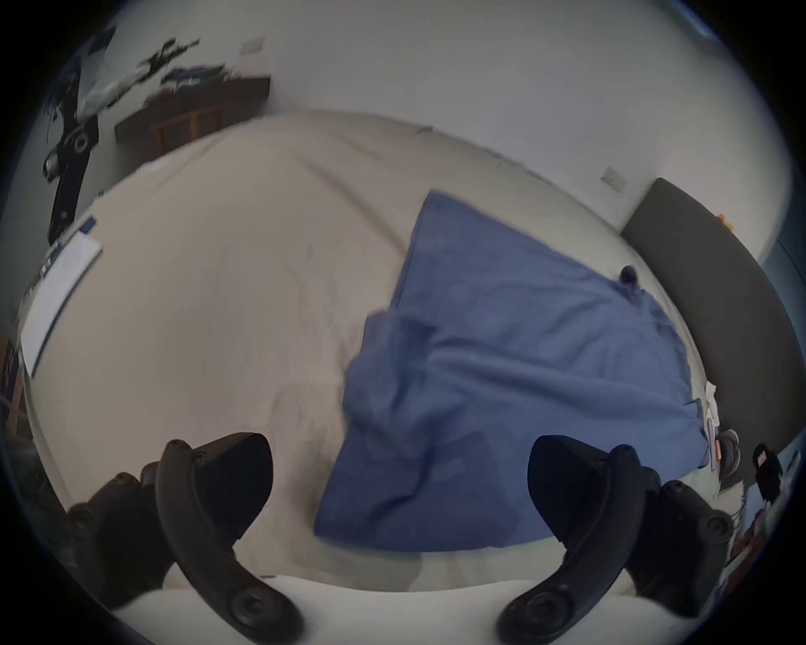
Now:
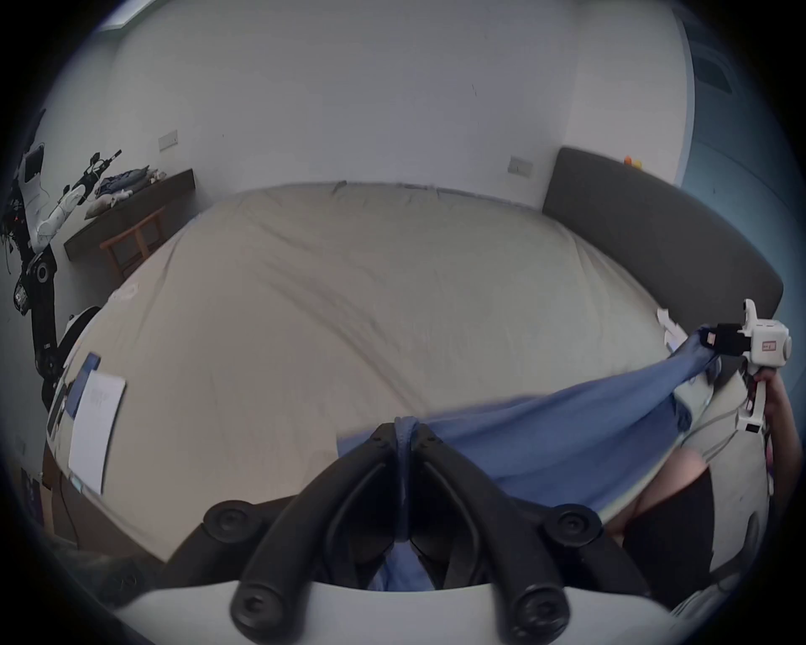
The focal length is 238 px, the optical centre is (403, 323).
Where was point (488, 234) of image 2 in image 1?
[579, 228]
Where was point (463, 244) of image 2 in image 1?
[557, 224]
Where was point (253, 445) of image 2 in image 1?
[203, 386]
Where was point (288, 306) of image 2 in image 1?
[340, 202]
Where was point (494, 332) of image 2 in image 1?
[598, 332]
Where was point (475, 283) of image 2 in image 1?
[575, 268]
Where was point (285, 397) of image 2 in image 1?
[289, 320]
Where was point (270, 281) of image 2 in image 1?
[325, 174]
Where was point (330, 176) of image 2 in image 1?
[416, 119]
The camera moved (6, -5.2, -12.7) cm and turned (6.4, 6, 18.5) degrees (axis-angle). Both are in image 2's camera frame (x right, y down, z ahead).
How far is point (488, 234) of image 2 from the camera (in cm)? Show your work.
Match in image 1: (579, 228)
Lens distortion: too large to triangulate
Estimated depth ≈ 75.0 cm
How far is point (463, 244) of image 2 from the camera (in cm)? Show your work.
Match in image 1: (557, 224)
Lens distortion: too large to triangulate
Estimated depth ≈ 65.4 cm
